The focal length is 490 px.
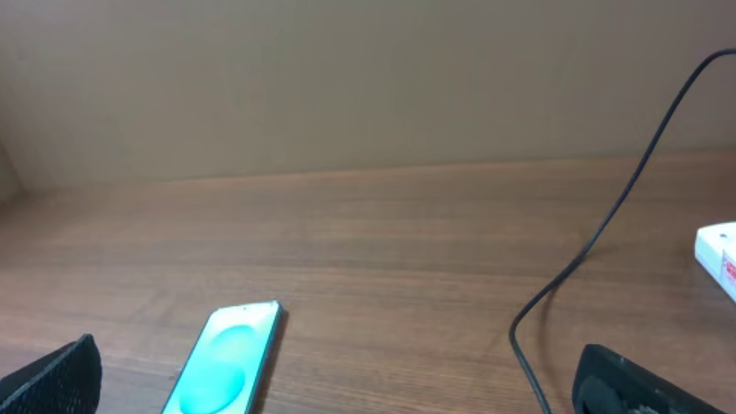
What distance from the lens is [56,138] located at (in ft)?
2.79

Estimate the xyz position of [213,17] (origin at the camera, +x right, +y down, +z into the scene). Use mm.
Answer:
(-208, -255, 638)

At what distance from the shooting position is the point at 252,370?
361 mm

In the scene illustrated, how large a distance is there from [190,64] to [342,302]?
0.45 metres

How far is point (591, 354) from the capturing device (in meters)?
0.10

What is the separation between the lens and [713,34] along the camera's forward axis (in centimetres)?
48.7

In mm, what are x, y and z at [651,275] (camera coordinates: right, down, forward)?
(214, 51, 385)

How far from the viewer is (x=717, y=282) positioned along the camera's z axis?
36.5 cm

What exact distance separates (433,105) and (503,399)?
384mm

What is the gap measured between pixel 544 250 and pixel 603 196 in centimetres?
11.0

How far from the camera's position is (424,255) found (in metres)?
0.47

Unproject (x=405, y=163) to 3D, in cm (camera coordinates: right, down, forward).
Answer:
(4.9, -5.9, 66.0)

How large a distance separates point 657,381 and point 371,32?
1.839 ft

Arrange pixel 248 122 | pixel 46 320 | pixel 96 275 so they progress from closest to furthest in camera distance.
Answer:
pixel 46 320 < pixel 96 275 < pixel 248 122

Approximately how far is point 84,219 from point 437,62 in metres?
0.58

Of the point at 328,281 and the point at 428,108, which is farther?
the point at 428,108

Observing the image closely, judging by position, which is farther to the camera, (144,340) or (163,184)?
(163,184)

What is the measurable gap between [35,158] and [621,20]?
3.216ft

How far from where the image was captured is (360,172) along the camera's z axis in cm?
67.8

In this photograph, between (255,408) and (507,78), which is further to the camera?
(507,78)

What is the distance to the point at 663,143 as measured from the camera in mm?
551

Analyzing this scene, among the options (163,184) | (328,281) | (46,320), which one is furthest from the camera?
(163,184)

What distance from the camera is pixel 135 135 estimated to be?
78.9 cm
